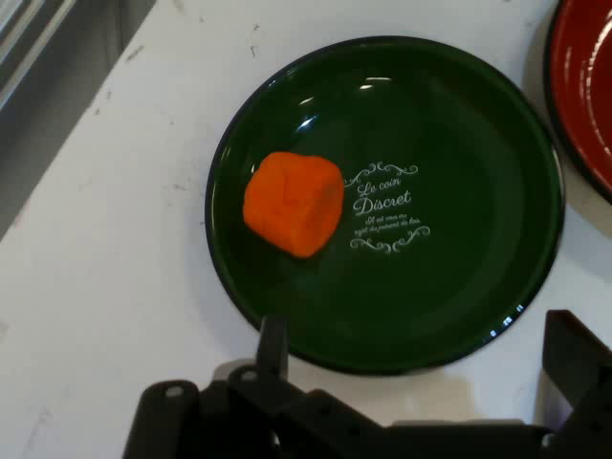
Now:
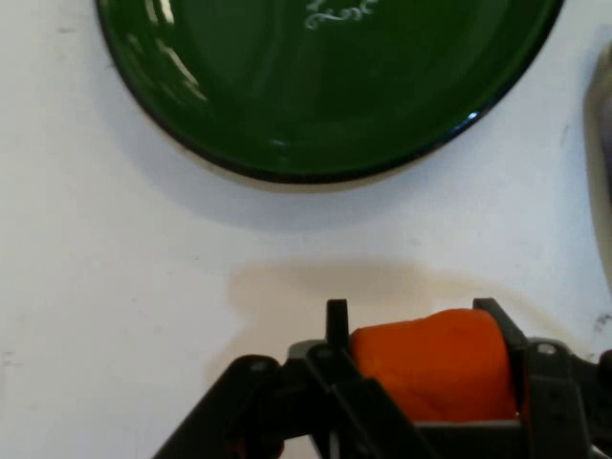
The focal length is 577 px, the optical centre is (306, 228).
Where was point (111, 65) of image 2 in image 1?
[204, 222]
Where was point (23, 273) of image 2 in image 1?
[80, 354]
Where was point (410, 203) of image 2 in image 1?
[386, 401]
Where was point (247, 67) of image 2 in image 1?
[298, 259]
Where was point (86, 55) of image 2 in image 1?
[188, 210]
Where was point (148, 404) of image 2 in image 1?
out of view
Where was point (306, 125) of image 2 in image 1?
[327, 316]
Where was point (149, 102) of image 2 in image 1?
[221, 266]
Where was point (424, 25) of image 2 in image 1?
[433, 273]
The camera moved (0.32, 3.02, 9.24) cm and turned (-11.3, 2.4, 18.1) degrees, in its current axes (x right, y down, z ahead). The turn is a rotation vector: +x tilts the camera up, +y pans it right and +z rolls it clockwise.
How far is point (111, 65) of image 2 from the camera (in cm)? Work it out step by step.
Match in image 1: (204, 222)
Lens distortion: small
With the camera's turn undone = (204, 222) rotated by (11.3, -2.4, -18.1) degrees = (162, 145)
Parallax in y = 145 − 65 = 80 px
Pixels from centre = 145 − 228 = -83 px
Depth = (focal length × move down − pixels from centre × move ahead) / parallax = (577 × 3.02 − (-83) × 9.24) / 80 = (1742.54 − (-766.92)) / 80 = 2509.46 / 80 = 31.4 cm
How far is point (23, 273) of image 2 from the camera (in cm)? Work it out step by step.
Match in image 1: (80, 354)
Lens distortion: small
With the camera's turn undone = (80, 354) rotated by (11.3, -2.4, -18.1) degrees = (92, 307)
Parallax in x = 92 − 23 = 69 px
Pixels from centre = 92 − 306 = -214 px
Depth = (focal length × move right − pixels from centre × move ahead) / parallax = (577 × 0.32 − (-214) × 9.24) / 69 = (184.64 − (-1977.36)) / 69 = 2162 / 69 = 31.3 cm
